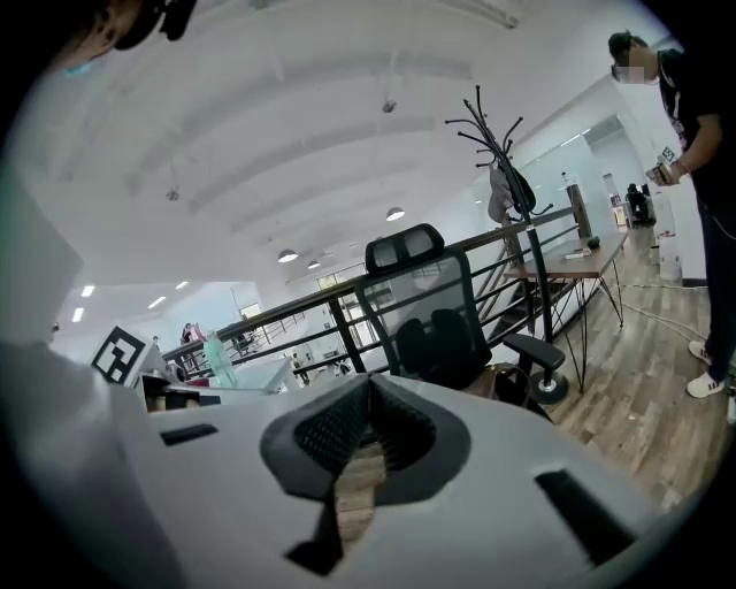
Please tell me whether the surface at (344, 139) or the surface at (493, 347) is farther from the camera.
the surface at (344, 139)
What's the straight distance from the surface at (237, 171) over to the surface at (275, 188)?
about 0.97 metres
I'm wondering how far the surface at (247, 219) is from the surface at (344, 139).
about 3.09 metres
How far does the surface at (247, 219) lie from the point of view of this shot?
about 3.79 metres
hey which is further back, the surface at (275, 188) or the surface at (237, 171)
the surface at (275, 188)
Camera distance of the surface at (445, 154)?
about 3.09 metres
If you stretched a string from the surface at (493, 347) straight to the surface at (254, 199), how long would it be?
about 5.03 metres
